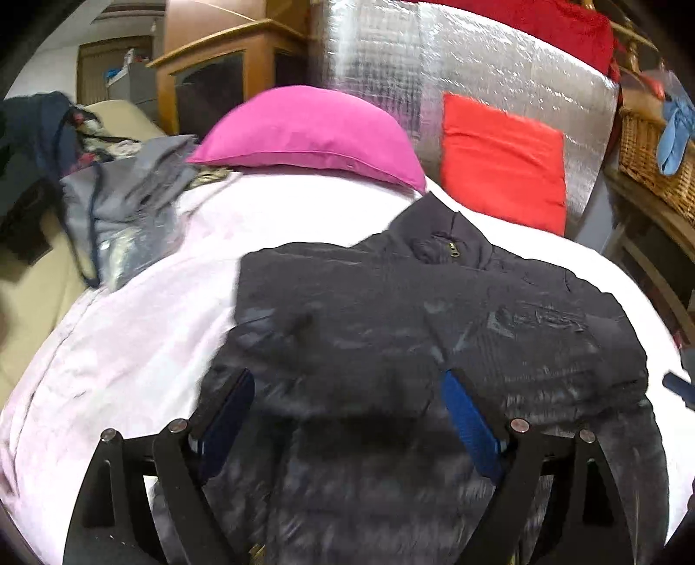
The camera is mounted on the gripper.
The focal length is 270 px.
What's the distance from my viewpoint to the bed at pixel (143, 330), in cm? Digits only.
24.7
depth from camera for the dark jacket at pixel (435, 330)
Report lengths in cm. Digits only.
20.0
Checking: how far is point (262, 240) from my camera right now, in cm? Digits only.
40.5
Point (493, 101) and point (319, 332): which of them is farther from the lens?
point (493, 101)
